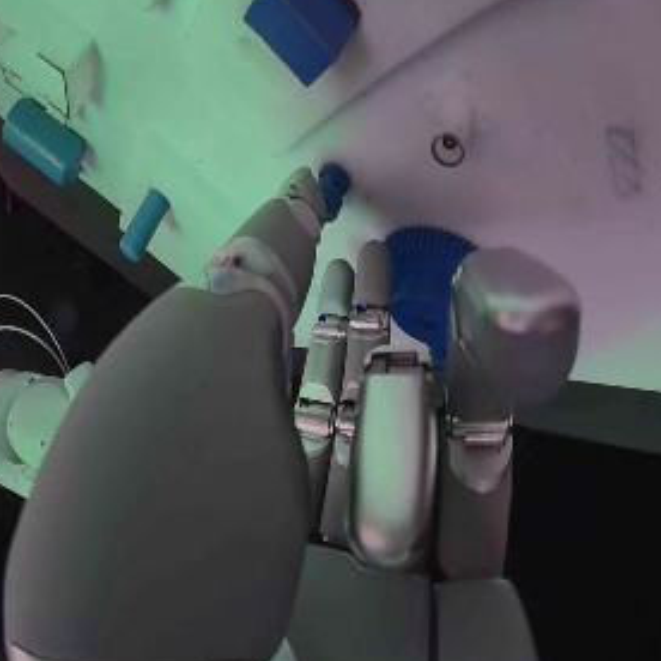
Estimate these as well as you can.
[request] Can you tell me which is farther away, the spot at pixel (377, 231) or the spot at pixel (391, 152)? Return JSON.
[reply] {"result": "spot at pixel (377, 231)"}
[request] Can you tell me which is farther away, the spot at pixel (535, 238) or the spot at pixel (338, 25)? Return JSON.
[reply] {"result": "spot at pixel (535, 238)"}
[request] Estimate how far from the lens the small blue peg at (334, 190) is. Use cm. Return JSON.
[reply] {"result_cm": 12.3}
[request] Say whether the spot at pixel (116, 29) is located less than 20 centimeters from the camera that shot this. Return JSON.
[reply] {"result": true}
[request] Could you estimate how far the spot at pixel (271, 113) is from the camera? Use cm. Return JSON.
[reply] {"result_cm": 11.1}
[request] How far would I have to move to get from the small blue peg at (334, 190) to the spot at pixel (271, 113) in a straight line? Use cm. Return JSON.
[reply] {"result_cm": 3.3}
